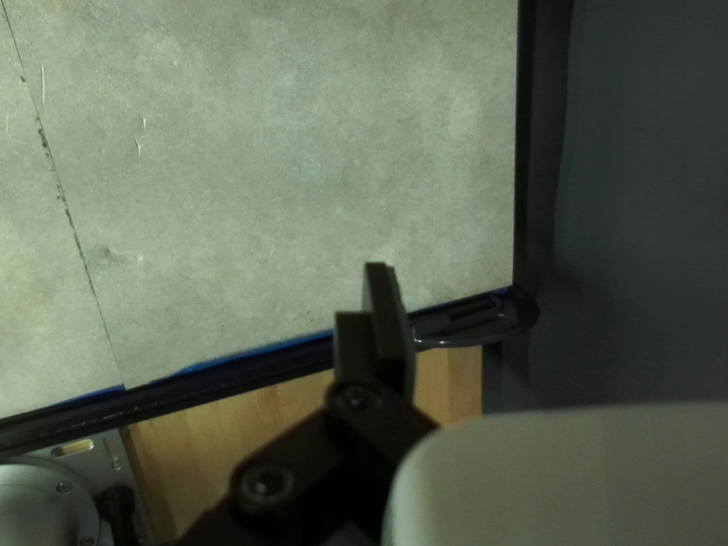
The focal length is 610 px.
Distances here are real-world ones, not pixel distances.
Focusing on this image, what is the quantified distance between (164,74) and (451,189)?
0.696 ft

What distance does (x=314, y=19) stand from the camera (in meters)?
0.365

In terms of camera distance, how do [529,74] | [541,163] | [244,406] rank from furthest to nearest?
[541,163]
[244,406]
[529,74]

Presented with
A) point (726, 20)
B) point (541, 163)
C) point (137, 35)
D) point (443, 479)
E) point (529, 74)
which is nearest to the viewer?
point (443, 479)

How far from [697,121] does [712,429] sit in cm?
36.3

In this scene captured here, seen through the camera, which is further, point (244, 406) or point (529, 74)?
point (244, 406)

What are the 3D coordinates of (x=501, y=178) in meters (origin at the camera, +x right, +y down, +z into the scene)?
(0.100, -0.070, 0.459)

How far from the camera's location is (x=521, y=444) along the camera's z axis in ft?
0.260

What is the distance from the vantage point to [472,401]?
21.51 inches

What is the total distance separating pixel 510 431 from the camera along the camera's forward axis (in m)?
0.081

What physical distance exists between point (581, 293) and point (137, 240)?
14.09 inches

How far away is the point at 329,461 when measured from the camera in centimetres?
10.0

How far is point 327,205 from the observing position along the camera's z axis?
1.371ft

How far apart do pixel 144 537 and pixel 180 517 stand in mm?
32

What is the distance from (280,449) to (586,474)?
1.92 inches

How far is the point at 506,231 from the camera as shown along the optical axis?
48.0 centimetres

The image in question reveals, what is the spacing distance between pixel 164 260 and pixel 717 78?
1.150 feet

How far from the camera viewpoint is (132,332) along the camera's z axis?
0.404m

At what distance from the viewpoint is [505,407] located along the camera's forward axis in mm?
621

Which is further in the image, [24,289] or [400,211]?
[400,211]

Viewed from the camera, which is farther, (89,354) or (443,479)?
(89,354)

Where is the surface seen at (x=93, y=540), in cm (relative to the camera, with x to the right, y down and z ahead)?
(-20.5, 20.3, 45.0)

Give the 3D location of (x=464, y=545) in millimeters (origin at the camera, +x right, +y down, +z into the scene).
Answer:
(11, 30, 68)
